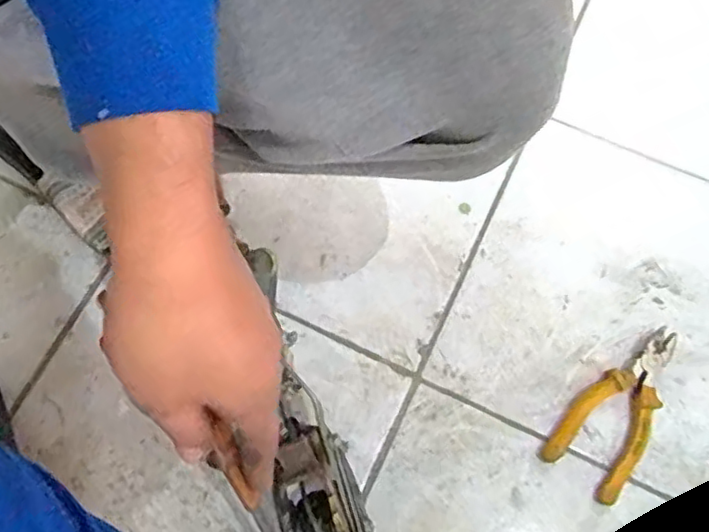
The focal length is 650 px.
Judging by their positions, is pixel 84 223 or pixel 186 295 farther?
pixel 84 223

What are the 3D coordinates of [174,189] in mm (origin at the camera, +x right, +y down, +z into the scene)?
(-66, -28, 240)

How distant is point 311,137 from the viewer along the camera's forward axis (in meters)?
0.304

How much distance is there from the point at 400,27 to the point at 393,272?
14.15 inches

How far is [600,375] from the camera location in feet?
1.919

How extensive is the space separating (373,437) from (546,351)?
17.5cm

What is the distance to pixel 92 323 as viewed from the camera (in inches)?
23.48

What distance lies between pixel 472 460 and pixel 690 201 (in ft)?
1.107

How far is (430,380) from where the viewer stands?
58.1 centimetres

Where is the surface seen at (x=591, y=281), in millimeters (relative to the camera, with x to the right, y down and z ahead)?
(224, 15, 615)

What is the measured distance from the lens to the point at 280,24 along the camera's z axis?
0.283 meters

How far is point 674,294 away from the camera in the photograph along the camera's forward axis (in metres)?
0.614

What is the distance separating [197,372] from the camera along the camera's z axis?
0.888 ft

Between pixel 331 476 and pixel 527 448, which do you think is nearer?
pixel 331 476

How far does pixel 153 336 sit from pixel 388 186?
1.360ft

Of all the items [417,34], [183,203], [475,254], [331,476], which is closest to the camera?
[183,203]

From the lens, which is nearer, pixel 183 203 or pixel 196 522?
pixel 183 203

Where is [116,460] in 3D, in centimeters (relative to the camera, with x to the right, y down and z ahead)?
(-20.2, 16.5, 55.4)

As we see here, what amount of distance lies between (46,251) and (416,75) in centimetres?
46.5

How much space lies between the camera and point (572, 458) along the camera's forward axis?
559 mm

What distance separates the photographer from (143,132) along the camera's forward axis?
0.776 feet

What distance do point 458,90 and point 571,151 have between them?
16.67 inches

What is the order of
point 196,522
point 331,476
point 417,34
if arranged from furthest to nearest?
point 196,522 > point 331,476 > point 417,34
